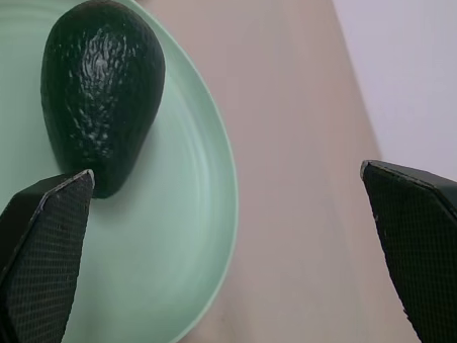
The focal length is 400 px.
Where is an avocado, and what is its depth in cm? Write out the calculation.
Location: (103, 67)
Edges: (41, 87), (157, 110)
Span in pixels = sqrt((157 - 41)**2 + (110 - 87)**2) = 118 px
Physical span ~ 5.0 cm
Distance from the camera = focal length * physical span / span in pixels = 400 * 5.0 / 118 = 16.9 cm
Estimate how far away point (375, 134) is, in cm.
54.9
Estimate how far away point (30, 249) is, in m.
0.065
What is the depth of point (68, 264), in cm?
8.4
